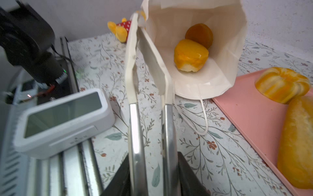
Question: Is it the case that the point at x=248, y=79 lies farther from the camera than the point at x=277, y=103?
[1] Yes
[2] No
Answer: [1]

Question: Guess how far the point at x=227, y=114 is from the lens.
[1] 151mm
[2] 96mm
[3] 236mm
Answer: [3]

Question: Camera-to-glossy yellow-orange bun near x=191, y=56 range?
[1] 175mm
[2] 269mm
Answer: [2]

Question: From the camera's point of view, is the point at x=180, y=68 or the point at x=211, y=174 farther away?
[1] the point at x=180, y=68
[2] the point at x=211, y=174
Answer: [1]

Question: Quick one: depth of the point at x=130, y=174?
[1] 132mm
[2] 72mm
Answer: [2]

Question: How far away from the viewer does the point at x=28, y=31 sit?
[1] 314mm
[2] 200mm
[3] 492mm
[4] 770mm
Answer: [2]

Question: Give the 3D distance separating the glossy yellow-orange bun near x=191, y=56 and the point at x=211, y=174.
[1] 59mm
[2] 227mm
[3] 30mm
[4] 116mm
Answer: [2]

